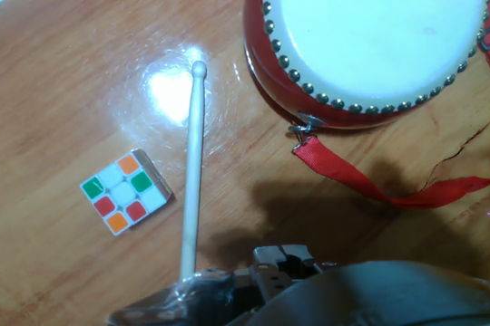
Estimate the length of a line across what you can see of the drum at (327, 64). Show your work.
Actual size ~ 16.3 cm
Edge pixels: (249, 64), (466, 64)
Size in pixels = 466 - 249 = 217 px
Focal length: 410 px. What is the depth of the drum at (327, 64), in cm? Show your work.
Distance from the camera = focal length * actual size / size in pixels = 410 * 16.3 / 217 = 30.8 cm
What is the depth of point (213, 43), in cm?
40.2
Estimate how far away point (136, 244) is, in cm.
41.6
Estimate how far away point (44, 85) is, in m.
0.404
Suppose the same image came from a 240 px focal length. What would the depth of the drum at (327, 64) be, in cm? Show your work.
Distance from the camera = focal length * actual size / size in pixels = 240 * 16.3 / 217 = 18.0 cm
